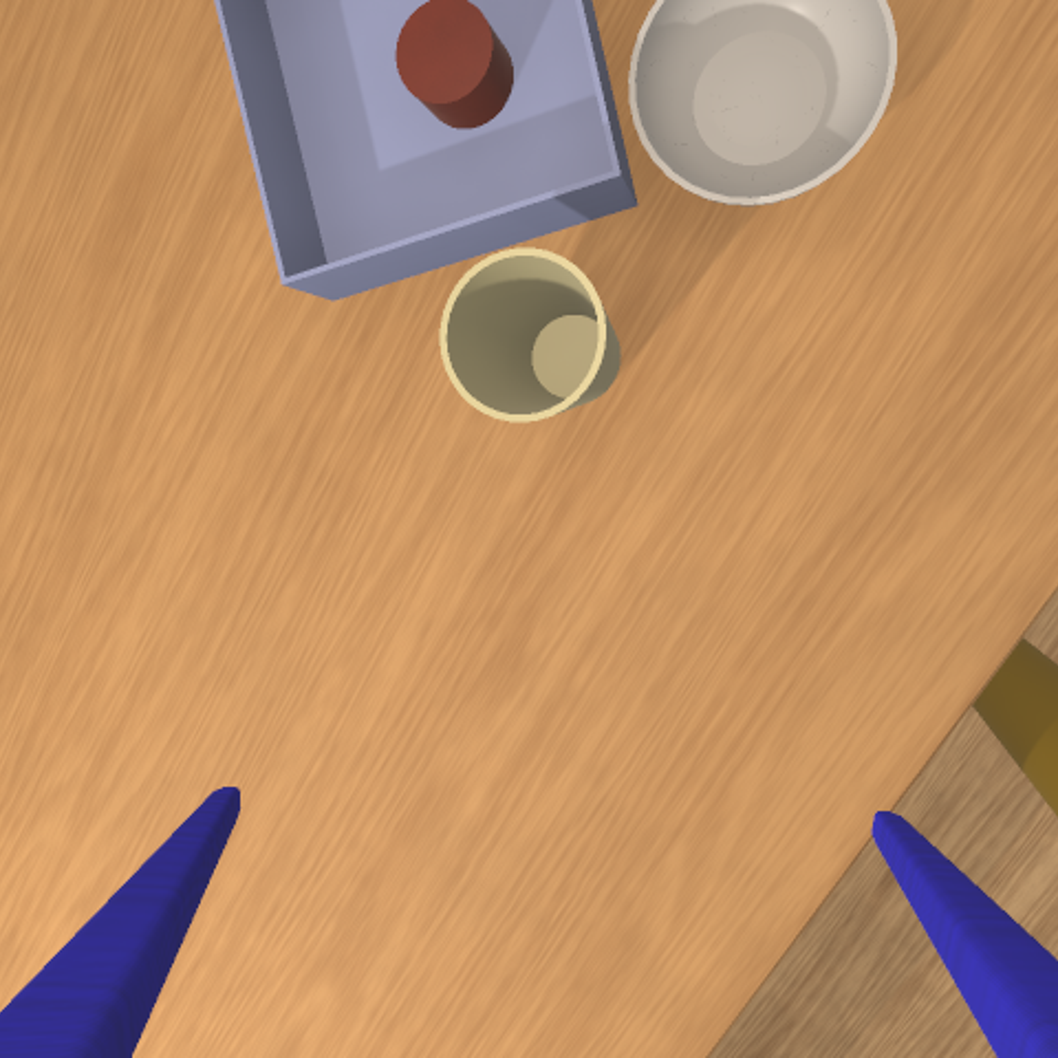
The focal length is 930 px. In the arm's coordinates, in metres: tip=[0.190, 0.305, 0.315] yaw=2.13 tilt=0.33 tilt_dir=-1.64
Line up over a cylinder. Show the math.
Cylinder: pixel (455, 62)
Spot straight below the gripper: (712, 532)
Gap right in the picture ≈ -0.129 m
Gap up in the picture ≈ 0.218 m
Picture right, in the arm's axes = (cos(yaw), sin(yaw)) = (cos(2.13), sin(2.13)) = (-0.531, 0.848)
Picture up, in the arm's axes = (-sin(yaw), cos(yaw)) = (-0.848, -0.531)
Move = gap right × picture right + gap up × picture up = -0.129 × (-0.531, 0.848) + 0.218 × (-0.848, -0.531) = (-0.116, -0.225) m
New position = tip + move = (0.190, 0.305) + (-0.116, -0.225) = (0.074, 0.080) m
Distance to move = √((-0.116)² + (-0.225)²) = 0.253 m
Already lined up (within 0.02 m)? 0.253 ≥ 0.02, so no
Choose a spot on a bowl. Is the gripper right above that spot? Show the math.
Bowl: pixel (759, 91)
Spot straight below the gripper: (712, 532)
Gap right in the picture ≈ 0.010 m
Gap up in the picture ≈ 0.210 m
Picture right, in the arm's axes = (cos(yaw), sin(yaw)) = (cos(2.13), sin(2.13)) = (-0.531, 0.848)
Picture up, in the arm's axes = (-sin(yaw), cos(yaw)) = (-0.848, -0.531)
Move = gap right × picture right + gap up × picture up = 0.010 × (-0.531, 0.848) + 0.210 × (-0.848, -0.531) = (-0.183, -0.103) m
New position = tip + move = (0.190, 0.305) + (-0.183, -0.103) = (0.007, 0.202) m
Distance to move = √((-0.183)² + (-0.103)²) = 0.210 m
Lined up (within 0.02 m)? 0.210 ≥ 0.02, so no
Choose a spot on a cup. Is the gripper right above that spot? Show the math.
Cup: pixel (527, 336)
Spot straight below the gripper: (712, 532)
Gap right in the picture ≈ -0.096 m
Gap up in the picture ≈ 0.094 m
Picture right, in the arm's axes = (cos(yaw), sin(yaw)) = (cos(2.13), sin(2.13)) = (-0.531, 0.848)
Picture up, in the arm's axes = (-sin(yaw), cos(yaw)) = (-0.848, -0.531)
Move = gap right × picture right + gap up × picture up = -0.096 × (-0.531, 0.848) + 0.094 × (-0.848, -0.531) = (-0.029, -0.131) m
New position = tip + move = (0.190, 0.305) + (-0.029, -0.131) = (0.161, 0.174) m
Distance to move = √((-0.029)² + (-0.131)²) = 0.134 m
Lined up (within 0.02 m)? 0.134 ≥ 0.02, so no
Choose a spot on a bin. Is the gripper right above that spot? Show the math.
Bin: pixel (406, 162)
Spot straight below the gripper: (712, 532)
Gap right in the picture ≈ -0.167 m
Gap up in the picture ≈ 0.185 m
Picture right, in the arm's axes = (cos(yaw), sin(yaw)) = (cos(2.13), sin(2.13)) = (-0.531, 0.848)
Picture up, in the arm's axes = (-sin(yaw), cos(yaw)) = (-0.848, -0.531)
Move = gap right × picture right + gap up × picture up = -0.167 × (-0.531, 0.848) + 0.185 × (-0.848, -0.531) = (-0.068, -0.240) m
New position = tip + move = (0.190, 0.305) + (-0.068, -0.240) = (0.122, 0.065) m
Distance to move = √((-0.068)² + (-0.240)²) = 0.249 m
Lined up (within 0.02 m)? 0.249 ≥ 0.02, so no
